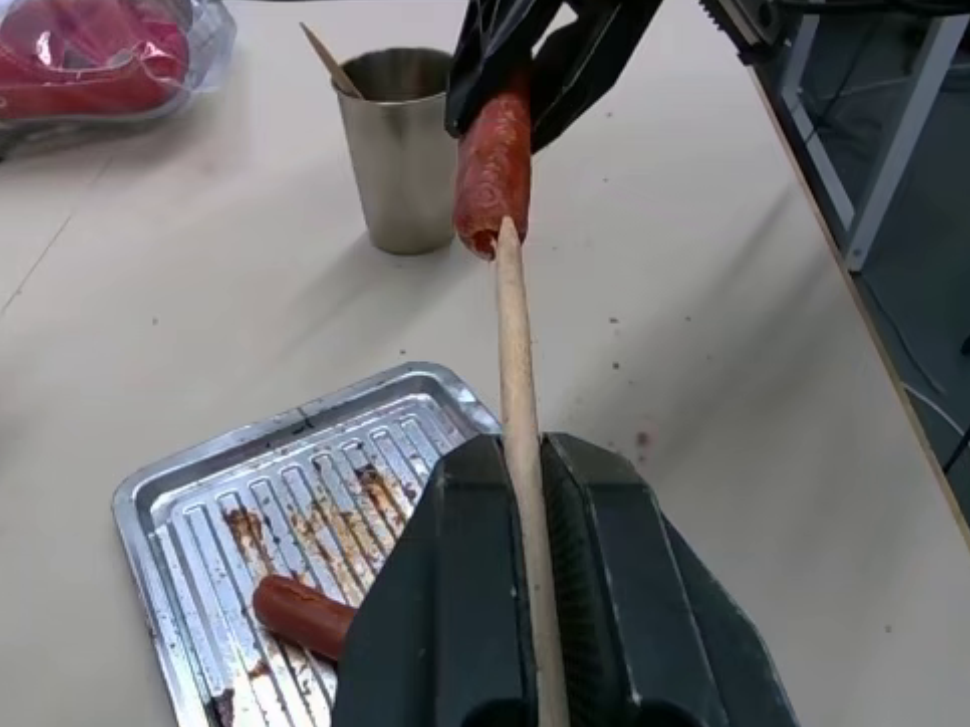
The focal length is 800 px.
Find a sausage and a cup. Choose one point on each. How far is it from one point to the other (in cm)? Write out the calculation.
Sausage: at (495, 155), depth ≈ 16.7 cm
Cup: at (400, 147), depth ≈ 36.5 cm
Offset in the image plane ≈ 7.7 cm
Depth offset = 36.5 − 16.7 = 19.8 cm
Straight-line distance = √(offset in the image plane² + depth offset²) = √(7.7² + 19.8²) = 21.2 cm
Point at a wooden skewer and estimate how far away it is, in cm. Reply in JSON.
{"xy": [517, 366], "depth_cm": 11.0}
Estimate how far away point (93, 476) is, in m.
0.302
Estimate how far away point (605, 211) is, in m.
0.431
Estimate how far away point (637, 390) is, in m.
0.333
